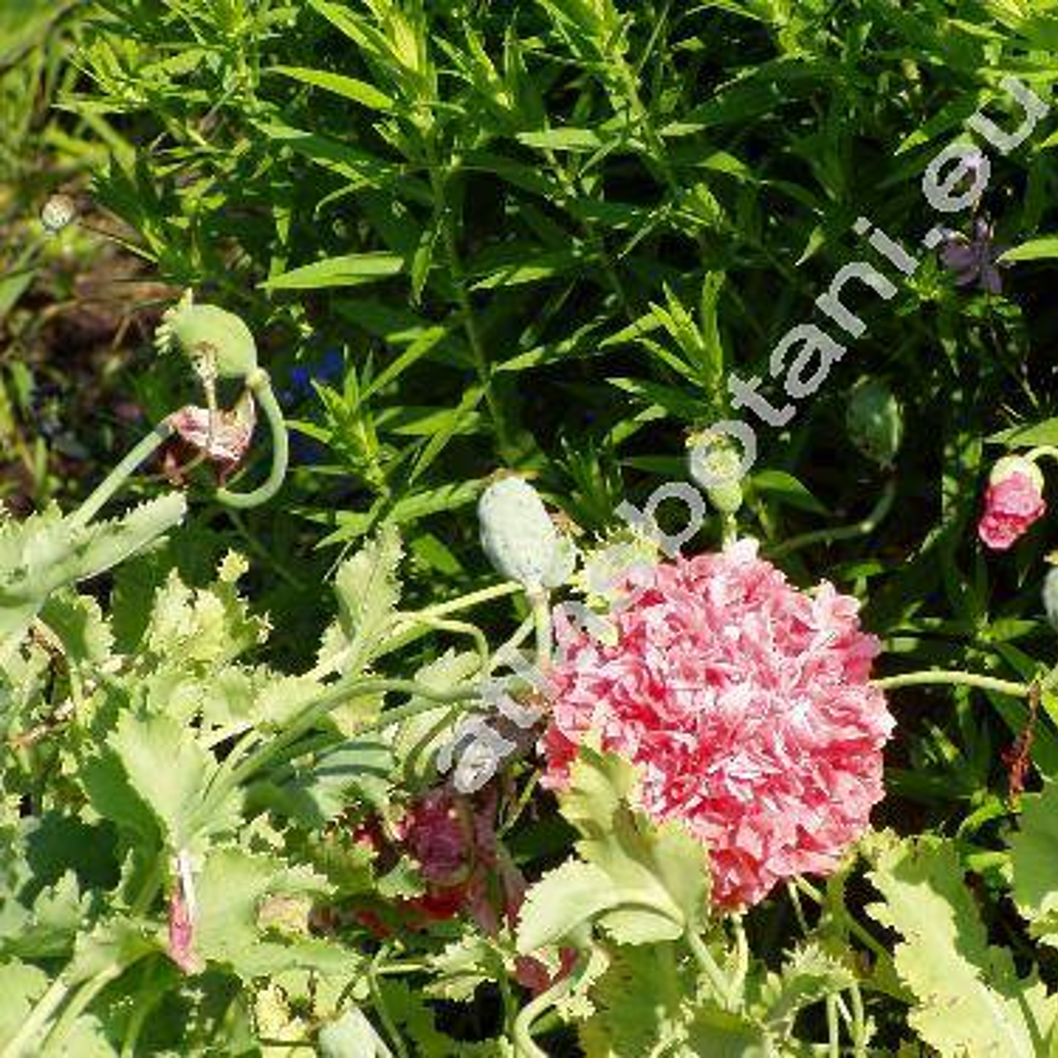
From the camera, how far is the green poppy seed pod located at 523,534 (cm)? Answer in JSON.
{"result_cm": 94.9}
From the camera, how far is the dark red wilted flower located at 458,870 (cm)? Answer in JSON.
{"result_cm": 103.9}
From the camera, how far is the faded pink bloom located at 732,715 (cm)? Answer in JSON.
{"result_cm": 97.6}
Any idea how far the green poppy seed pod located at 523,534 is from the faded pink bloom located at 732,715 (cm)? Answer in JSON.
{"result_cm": 7.8}
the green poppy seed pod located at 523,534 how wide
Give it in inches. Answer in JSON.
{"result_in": 0.8}
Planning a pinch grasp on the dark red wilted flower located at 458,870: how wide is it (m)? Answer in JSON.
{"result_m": 0.051}
